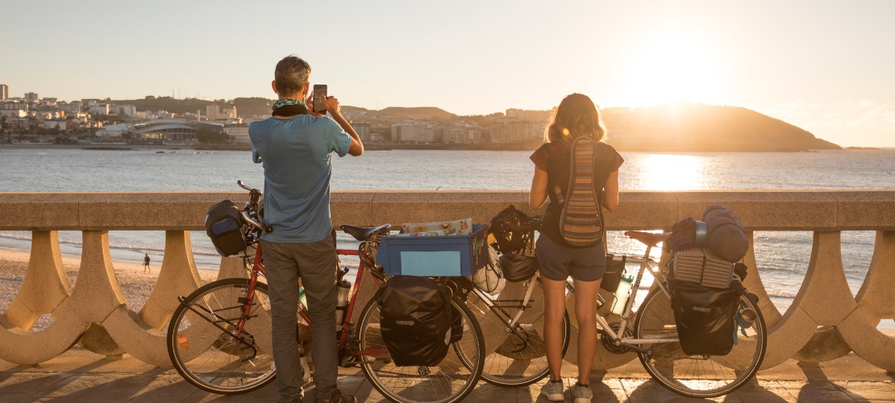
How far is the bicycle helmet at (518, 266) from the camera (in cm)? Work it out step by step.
Opposite edges: (499, 266), (538, 266)
Real size ≈ 23.5 cm
Size in pixels = 538 − 499 = 39 px
Focal length ≈ 760 px
Depth = focal length × real size ÷ size in pixels = 760 × 23.5 ÷ 39 = 457.9 cm
